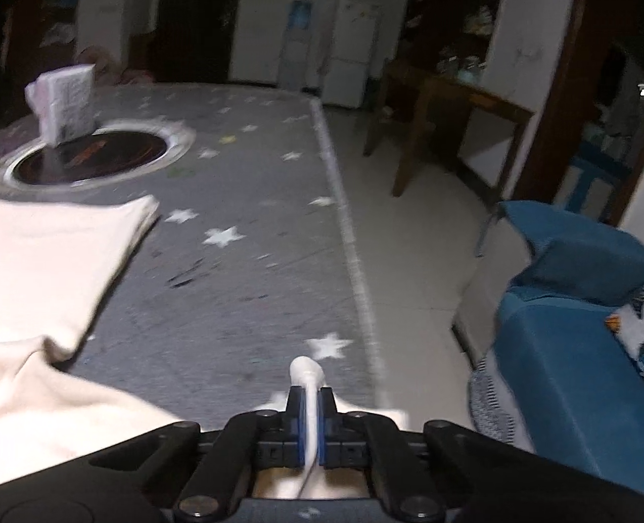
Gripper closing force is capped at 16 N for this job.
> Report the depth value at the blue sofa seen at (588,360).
29.6 inches
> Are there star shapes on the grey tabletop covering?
Yes, several pale stars
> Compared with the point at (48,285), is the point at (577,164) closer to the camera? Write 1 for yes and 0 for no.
0
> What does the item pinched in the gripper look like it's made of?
It looks like soft, cream-colored fabric.
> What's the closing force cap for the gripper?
The closing force is capped at 16 N.
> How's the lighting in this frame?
Fairly dim indoor light
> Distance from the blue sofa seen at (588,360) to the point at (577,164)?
83.5 inches
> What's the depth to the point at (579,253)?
34.9 inches
